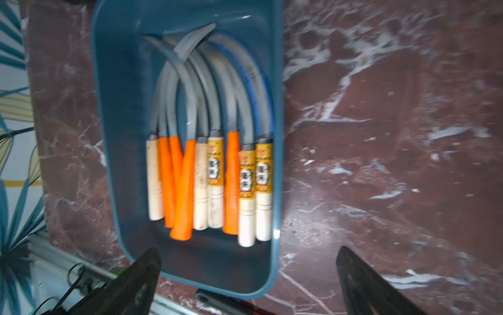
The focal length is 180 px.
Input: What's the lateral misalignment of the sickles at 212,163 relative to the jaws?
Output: Left: 52 millimeters
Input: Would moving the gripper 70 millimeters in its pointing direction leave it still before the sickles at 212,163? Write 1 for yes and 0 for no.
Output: 1
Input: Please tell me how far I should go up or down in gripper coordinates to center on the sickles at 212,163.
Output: Down: 35 millimeters
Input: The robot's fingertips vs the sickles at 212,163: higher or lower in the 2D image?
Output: Lower
